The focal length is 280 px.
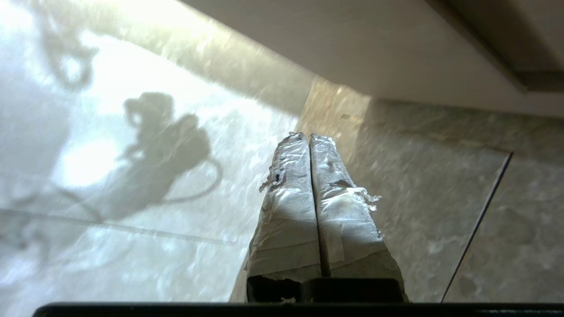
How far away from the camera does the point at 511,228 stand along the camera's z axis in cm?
24.6

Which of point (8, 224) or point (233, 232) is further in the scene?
point (233, 232)

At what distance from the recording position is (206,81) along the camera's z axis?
0.550 metres

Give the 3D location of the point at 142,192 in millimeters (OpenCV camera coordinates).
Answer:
(-272, 63, 544)

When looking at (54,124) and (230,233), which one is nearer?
(54,124)

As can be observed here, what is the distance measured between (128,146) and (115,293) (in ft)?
0.990

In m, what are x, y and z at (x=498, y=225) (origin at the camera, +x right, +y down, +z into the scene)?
(0.198, 0.060, 0.256)

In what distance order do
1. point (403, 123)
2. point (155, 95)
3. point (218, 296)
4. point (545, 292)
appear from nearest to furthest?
1. point (545, 292)
2. point (403, 123)
3. point (155, 95)
4. point (218, 296)

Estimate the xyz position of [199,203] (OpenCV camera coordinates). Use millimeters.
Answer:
(-179, 93, 604)

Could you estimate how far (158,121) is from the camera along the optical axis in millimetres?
527

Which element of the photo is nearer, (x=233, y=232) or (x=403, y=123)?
(x=403, y=123)

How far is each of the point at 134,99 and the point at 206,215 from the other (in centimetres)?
27.6

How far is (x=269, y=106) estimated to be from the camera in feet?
2.065

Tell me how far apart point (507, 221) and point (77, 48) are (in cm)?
60.5

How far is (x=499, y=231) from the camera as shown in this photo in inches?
10.01

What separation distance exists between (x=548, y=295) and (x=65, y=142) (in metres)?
0.633

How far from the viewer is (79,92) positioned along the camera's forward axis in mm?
456

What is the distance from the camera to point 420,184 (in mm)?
331

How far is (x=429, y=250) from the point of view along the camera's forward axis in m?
0.306

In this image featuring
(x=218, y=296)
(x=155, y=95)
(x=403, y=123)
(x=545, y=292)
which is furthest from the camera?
(x=218, y=296)

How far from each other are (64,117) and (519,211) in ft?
2.009

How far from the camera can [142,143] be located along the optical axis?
1.714ft

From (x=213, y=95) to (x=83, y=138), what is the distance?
238 mm
